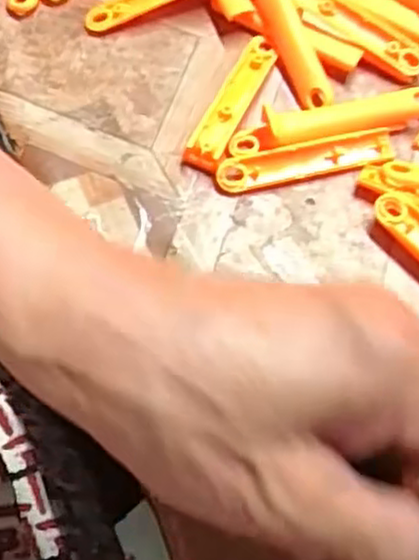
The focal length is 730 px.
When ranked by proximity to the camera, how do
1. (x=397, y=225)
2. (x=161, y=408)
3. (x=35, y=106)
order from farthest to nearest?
1. (x=35, y=106)
2. (x=397, y=225)
3. (x=161, y=408)

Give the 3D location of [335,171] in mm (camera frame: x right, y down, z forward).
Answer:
(53, -46, 308)

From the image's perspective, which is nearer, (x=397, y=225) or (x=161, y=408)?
(x=161, y=408)

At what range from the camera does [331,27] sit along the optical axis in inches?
13.04

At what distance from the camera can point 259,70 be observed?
33.0 cm

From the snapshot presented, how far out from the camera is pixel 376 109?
31.4 cm

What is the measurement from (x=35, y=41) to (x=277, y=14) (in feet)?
0.365

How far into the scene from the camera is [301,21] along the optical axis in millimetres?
335

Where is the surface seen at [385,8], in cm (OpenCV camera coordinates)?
(8.1, -12.4, 33.4)

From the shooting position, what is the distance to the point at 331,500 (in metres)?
0.173

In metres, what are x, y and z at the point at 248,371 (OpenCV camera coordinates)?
(0.009, 0.021, 0.171)

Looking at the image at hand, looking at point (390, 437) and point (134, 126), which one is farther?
point (134, 126)

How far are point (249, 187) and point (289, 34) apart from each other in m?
0.080

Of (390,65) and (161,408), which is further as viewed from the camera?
(390,65)

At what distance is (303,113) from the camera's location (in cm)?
31.3

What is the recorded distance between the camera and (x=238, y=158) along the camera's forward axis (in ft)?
1.004

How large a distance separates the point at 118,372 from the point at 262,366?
0.110ft

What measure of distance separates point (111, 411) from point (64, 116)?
0.183m

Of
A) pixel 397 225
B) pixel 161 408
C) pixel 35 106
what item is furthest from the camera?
pixel 35 106

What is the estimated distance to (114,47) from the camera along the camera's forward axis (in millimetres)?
338

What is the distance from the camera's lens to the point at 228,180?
0.999ft

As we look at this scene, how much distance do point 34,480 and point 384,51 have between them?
9.80 inches

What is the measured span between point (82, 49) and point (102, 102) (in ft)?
0.104
